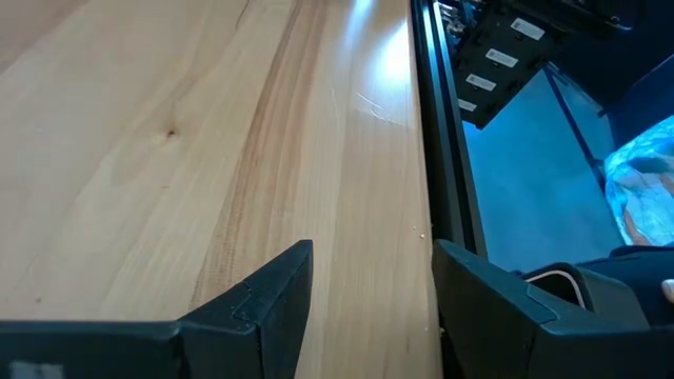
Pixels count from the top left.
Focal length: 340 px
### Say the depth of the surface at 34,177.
Roughly 4.6in

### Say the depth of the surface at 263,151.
Roughly 6.2in

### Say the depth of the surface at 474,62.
Roughly 18.7in

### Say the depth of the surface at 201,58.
Roughly 6.9in

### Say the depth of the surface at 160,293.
Roughly 4.4in

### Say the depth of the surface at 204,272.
Roughly 4.8in

